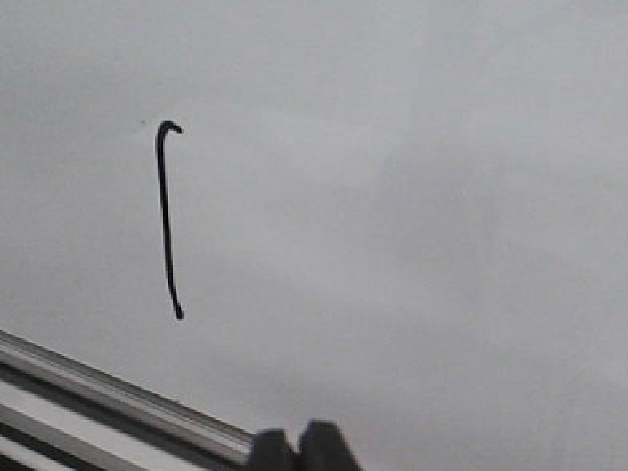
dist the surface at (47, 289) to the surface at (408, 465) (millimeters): 179
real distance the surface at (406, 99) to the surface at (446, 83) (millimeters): 13
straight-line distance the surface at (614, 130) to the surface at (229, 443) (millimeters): 216
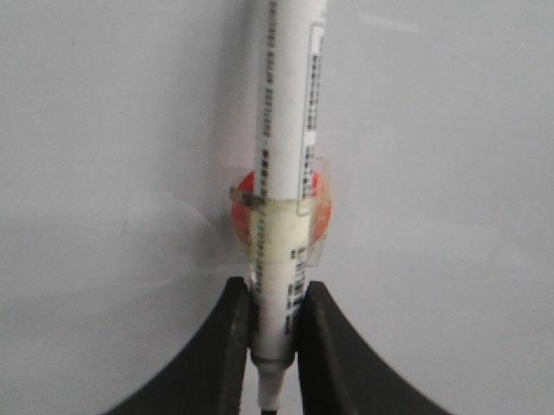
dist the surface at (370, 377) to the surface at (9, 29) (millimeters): 117
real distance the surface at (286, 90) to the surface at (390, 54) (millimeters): 62
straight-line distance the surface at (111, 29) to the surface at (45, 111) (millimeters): 29
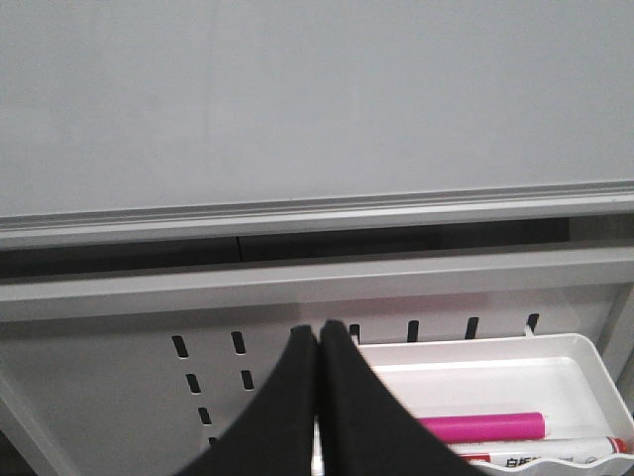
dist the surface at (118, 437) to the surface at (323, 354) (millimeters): 381
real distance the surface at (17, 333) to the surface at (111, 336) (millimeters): 59
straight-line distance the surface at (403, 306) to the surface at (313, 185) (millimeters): 112
